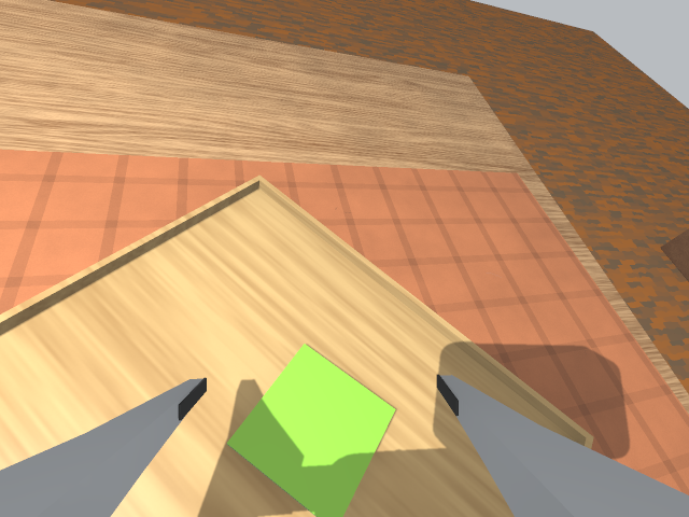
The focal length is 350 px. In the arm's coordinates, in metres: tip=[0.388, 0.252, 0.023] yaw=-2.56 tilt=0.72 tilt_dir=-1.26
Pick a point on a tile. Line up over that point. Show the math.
Tile: pixel (314, 433)
Where the gripper would land if lowered vertically: (307, 406)
Offset right in the image ≈ 0.004 m
Offset up in the image ≈ -0.012 m
Image right, in the arm's axes = (cos(yaw), sin(yaw)) = (cos(-2.56), sin(-2.56)) = (-0.836, -0.549)
Image up, in the arm's axes = (-sin(yaw), cos(yaw)) = (0.549, -0.836)
Move = offset right · image right + offset up · image up = 0.004 · (-0.836, -0.549) + (-0.012) · (0.549, -0.836) = (-0.010, 0.008) m
Goal = tip + move = (0.388, 0.252) + (-0.010, 0.008) = (0.378, 0.260) m
Distance to move = √((-0.010)² + 0.008²) = 0.013 m
Lined up to begin with (within 0.02 m)? 0.013 < 0.02, so yes
